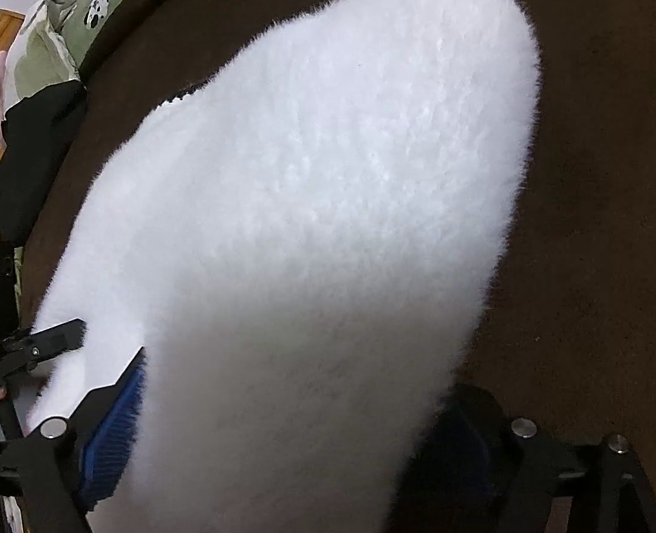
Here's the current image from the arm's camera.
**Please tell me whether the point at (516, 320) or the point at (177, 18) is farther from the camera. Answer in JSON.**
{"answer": "point at (177, 18)"}

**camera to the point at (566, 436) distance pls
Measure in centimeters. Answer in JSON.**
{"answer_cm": 10.7}

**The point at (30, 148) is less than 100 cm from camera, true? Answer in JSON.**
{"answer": true}

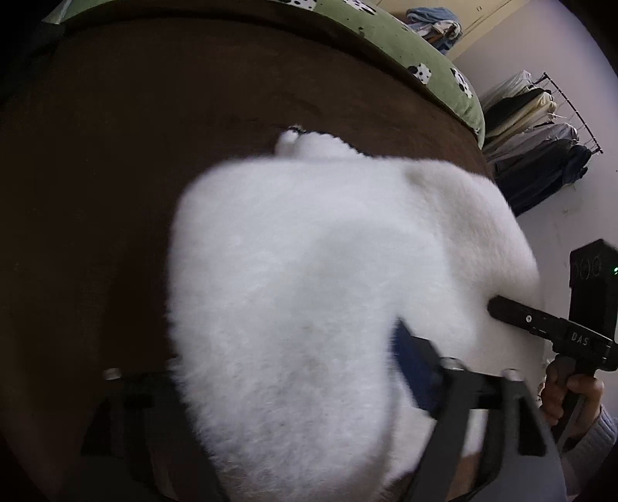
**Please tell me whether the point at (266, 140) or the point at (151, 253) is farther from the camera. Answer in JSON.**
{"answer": "point at (266, 140)"}

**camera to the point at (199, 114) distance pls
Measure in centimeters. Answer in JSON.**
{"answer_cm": 18.8}

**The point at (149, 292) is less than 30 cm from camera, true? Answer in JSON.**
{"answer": true}

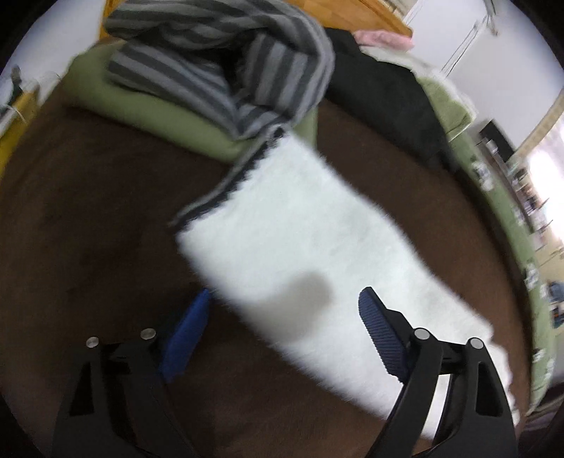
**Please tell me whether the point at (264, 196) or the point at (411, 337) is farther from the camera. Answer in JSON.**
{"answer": "point at (264, 196)"}

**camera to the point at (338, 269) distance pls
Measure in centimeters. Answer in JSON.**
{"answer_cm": 12.8}

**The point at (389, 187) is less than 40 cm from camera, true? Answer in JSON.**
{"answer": true}

